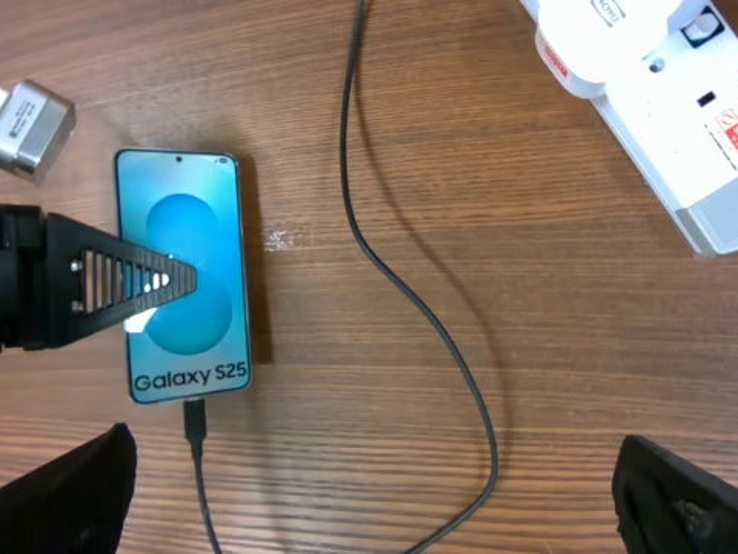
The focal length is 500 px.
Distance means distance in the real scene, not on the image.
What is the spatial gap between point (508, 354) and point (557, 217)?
83 millimetres

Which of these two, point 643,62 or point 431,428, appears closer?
point 643,62

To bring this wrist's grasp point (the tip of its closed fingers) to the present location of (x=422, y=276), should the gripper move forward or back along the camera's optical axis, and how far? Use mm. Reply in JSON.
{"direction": "forward", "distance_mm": 203}

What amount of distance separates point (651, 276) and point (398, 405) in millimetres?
161

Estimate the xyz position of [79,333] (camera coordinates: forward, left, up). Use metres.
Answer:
(0.247, 0.143, -0.028)

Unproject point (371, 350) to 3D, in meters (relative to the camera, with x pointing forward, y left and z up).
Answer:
(0.307, -0.002, -0.045)

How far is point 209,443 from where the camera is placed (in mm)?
338

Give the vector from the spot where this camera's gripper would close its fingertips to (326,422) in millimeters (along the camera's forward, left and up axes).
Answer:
(222, 28, -57)

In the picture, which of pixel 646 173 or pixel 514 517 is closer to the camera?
pixel 646 173

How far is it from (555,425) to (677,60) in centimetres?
20.0

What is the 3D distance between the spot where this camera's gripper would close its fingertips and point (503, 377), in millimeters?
211

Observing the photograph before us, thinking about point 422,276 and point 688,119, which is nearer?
point 688,119

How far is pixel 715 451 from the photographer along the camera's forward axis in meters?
0.265

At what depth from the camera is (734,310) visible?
25.9 centimetres

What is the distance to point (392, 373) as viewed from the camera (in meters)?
0.305

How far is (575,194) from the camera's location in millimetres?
275

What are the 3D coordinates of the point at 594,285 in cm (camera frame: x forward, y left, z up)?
(27.5, -12.5, -0.5)

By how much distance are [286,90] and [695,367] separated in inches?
11.23

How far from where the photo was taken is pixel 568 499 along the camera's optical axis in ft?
0.934

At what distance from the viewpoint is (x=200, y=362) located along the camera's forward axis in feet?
0.989

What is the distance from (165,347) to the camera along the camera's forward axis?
29.5cm

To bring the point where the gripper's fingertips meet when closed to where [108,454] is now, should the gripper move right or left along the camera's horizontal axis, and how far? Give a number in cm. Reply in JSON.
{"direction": "left", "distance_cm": 4.6}

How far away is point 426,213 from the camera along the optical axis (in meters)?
0.295

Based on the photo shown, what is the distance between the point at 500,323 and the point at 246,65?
0.740 feet

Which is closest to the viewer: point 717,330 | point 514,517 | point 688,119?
point 688,119

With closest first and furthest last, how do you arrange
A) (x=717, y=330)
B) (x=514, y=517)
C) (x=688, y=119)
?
(x=688, y=119) < (x=717, y=330) < (x=514, y=517)

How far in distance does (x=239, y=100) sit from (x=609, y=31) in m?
0.216
